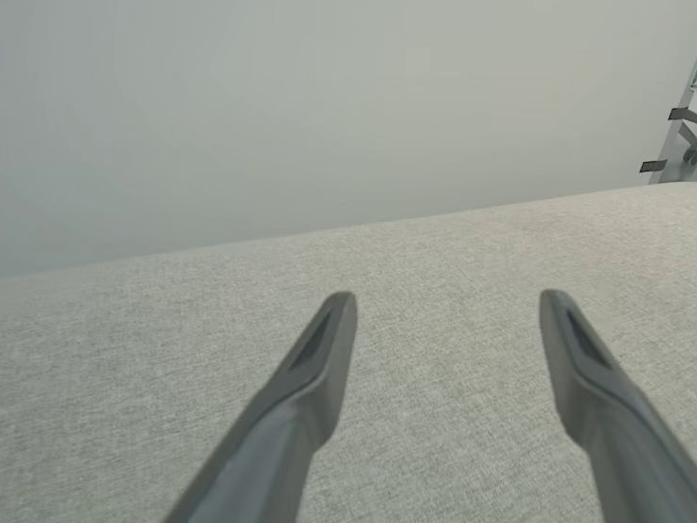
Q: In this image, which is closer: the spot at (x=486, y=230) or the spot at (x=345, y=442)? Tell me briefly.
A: Pretty sure it's the spot at (x=345, y=442).
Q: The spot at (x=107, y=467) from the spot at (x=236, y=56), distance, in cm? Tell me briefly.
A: Around 40.5 cm.
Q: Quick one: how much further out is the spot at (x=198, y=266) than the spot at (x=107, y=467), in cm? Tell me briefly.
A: Around 12.5 cm, I think.
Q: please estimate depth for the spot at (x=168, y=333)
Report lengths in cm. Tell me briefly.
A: Its depth is about 23.9 cm.
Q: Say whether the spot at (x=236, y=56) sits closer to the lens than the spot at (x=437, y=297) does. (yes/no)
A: no
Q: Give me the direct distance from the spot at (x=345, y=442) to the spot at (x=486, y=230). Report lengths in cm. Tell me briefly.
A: Somewhere around 22.7 cm.
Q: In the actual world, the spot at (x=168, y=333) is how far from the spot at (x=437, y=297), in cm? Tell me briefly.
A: Somewhere around 14.0 cm.
